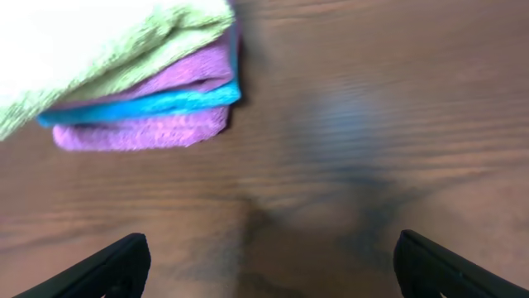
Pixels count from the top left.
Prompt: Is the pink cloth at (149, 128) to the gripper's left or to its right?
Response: For alignment with the pink cloth at (149, 128), the direction of travel is left.

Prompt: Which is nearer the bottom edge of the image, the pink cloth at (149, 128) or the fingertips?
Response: The fingertips are nearer the bottom of the image than the pink cloth at (149, 128).

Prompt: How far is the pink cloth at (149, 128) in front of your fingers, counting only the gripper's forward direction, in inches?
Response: Counting only the direction the gripper points, the pink cloth at (149, 128) is ahead of the jaw tips by 5.3 inches.

